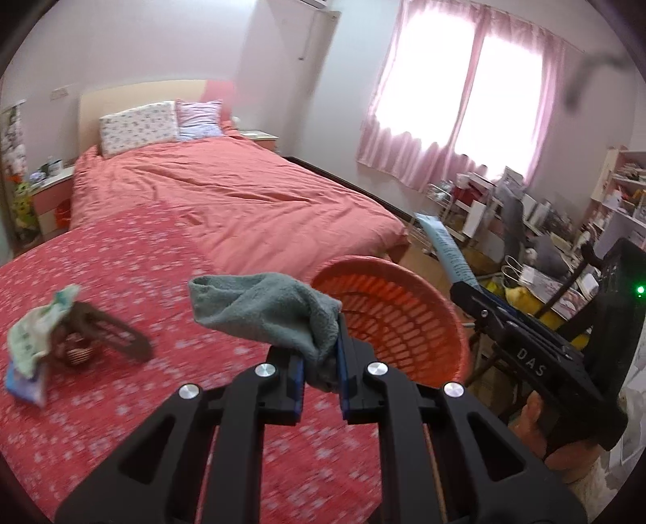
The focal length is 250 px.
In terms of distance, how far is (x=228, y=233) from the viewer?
2.640ft

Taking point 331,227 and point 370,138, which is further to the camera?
point 370,138

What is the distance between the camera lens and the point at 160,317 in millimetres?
230

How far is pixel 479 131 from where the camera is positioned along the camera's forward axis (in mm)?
1605

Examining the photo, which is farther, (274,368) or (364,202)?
(364,202)

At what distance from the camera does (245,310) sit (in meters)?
0.09

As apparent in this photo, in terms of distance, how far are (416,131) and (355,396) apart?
97.76 inches

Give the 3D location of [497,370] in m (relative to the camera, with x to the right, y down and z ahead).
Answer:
(1.022, 0.624, 1.081)

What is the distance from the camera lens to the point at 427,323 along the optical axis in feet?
1.35

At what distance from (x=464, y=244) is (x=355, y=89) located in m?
2.00

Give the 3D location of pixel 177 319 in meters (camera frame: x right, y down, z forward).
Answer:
(-0.158, 0.062, 0.236)

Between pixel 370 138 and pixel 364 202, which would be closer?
pixel 364 202

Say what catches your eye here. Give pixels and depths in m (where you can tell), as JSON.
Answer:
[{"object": "red flowered bedspread", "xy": [141, 250], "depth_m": 0.298}, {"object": "orange lattice basket", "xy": [403, 318], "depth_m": 0.452}, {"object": "grey-green towel cloth", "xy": [261, 308], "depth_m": 0.093}, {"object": "tube", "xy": [446, 252], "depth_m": 0.187}, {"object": "blue packet", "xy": [22, 387]}, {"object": "pale green cloth", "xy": [35, 333]}]

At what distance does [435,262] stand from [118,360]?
2142mm

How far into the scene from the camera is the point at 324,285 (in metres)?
0.41

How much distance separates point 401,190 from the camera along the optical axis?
239.7 cm

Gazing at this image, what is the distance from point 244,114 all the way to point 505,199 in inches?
98.43

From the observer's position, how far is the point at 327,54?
221.2cm
